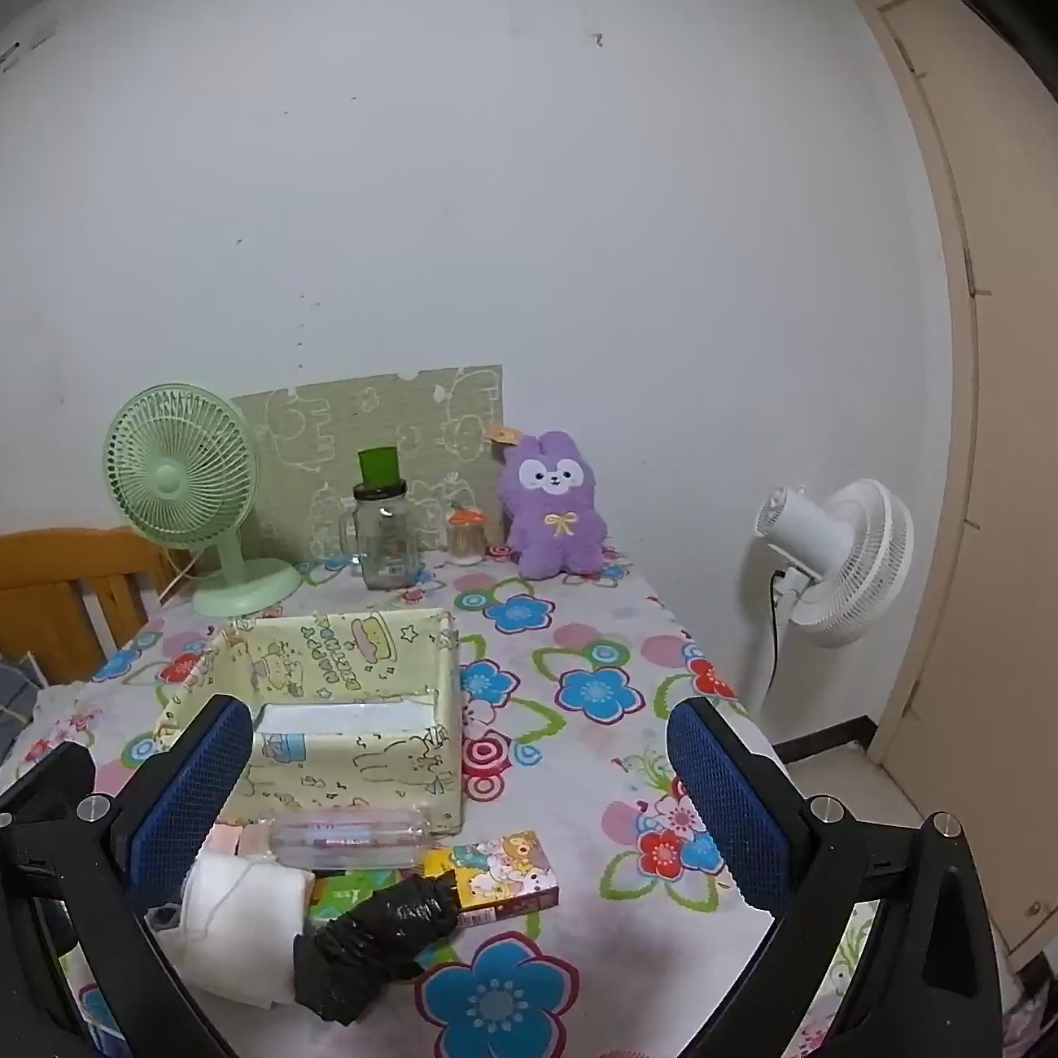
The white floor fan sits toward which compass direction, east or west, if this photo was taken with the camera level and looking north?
east

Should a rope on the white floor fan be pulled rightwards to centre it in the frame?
no

